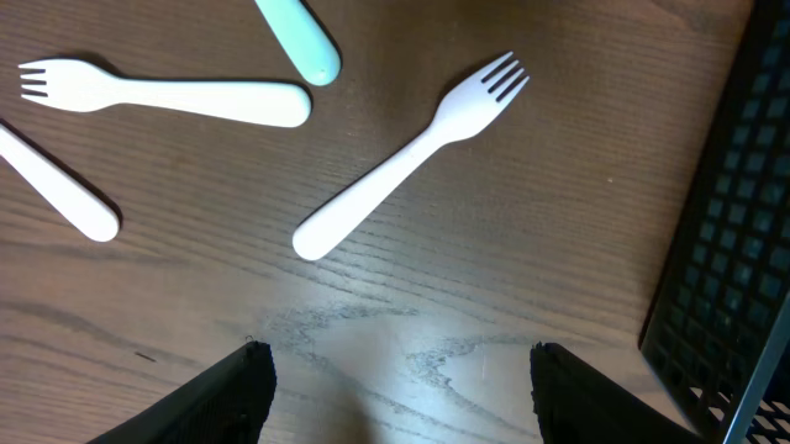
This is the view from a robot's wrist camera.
Increasing the gripper's distance from the fork at (473, 104) requires a lateral move to the left.
Left/right direction to push the black basket at (717, 334) to the fork at (473, 104): left.
The way the black basket at (717, 334) must go, vertically in the frame, to land at the fork at (473, 104) is up.
